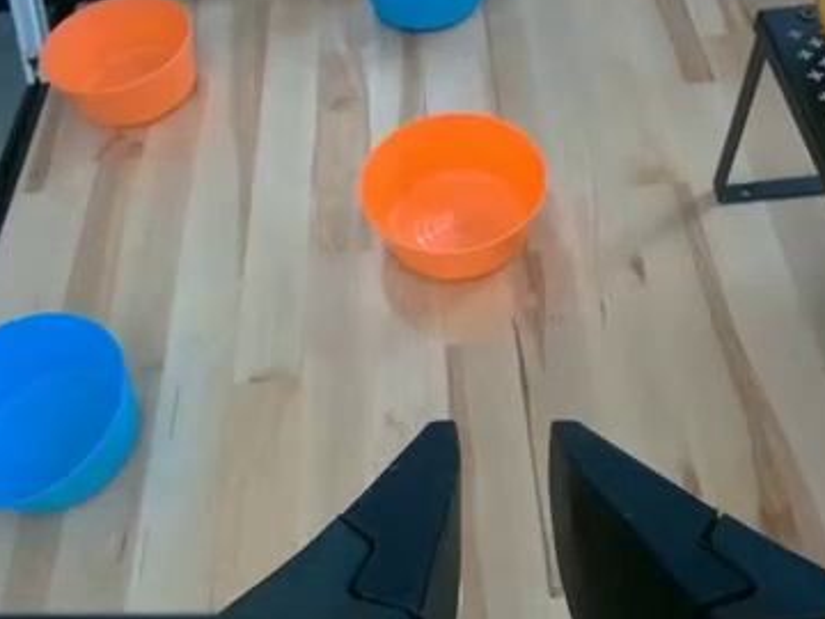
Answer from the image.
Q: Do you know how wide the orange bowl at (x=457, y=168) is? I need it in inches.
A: 4.5
